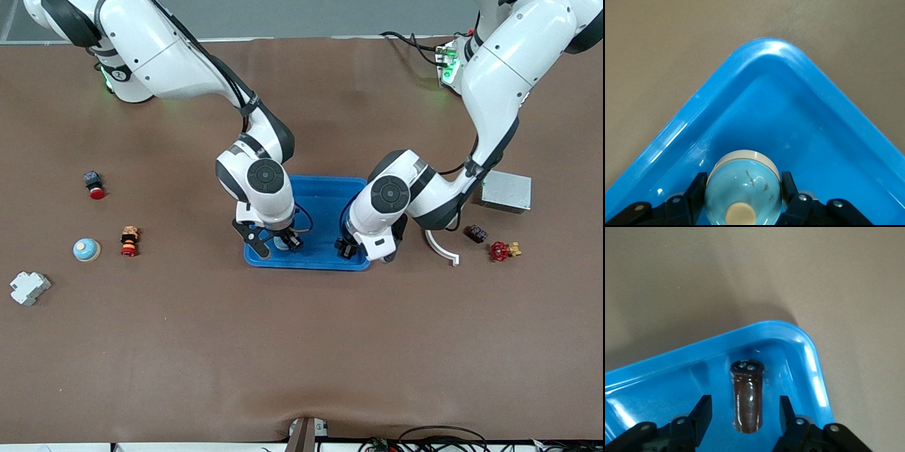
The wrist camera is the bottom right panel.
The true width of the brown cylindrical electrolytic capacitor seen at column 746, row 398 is 2.4 cm.
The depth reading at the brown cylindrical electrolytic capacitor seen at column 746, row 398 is 14.9 cm.
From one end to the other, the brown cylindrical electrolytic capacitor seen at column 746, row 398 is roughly 6.6 cm.
